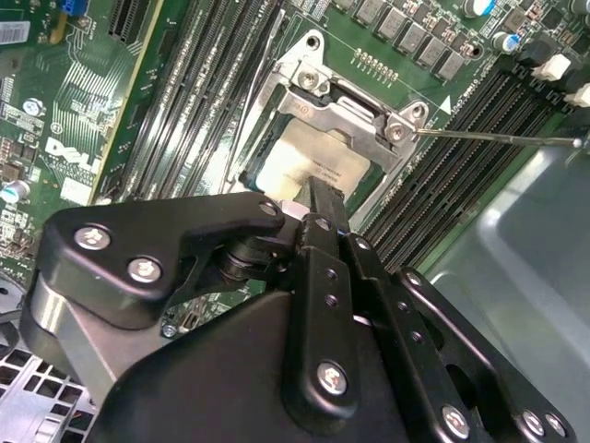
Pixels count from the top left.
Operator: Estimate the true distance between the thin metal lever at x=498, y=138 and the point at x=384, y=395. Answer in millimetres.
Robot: 95 mm.
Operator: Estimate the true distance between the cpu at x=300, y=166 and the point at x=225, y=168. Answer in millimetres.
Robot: 36 mm.
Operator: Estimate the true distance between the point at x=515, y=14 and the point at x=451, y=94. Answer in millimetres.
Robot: 37 mm.
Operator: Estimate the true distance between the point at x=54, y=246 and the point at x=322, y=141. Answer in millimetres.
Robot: 122 mm.
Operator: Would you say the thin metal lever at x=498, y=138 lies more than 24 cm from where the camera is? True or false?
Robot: False.
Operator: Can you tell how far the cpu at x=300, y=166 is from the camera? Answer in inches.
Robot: 6.7 in.
